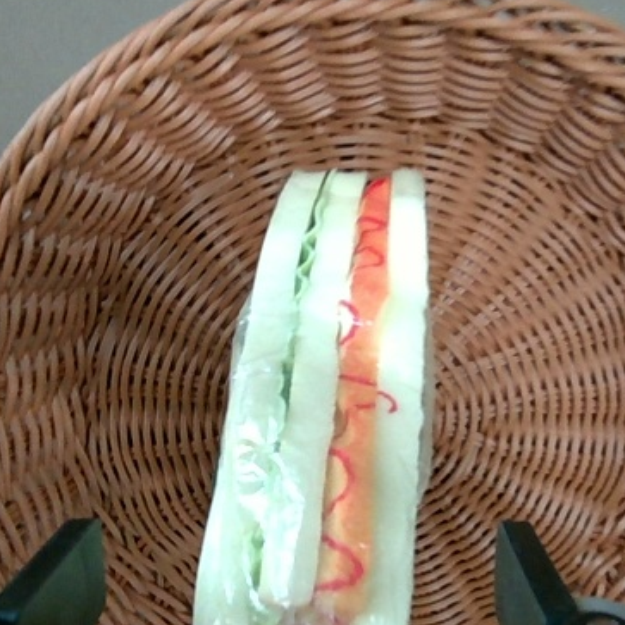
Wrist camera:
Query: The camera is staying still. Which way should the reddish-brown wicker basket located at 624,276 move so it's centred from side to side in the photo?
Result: left
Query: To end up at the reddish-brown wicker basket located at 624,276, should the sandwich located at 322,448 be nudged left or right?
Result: right
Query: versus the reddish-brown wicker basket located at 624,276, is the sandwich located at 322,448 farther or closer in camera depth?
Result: closer
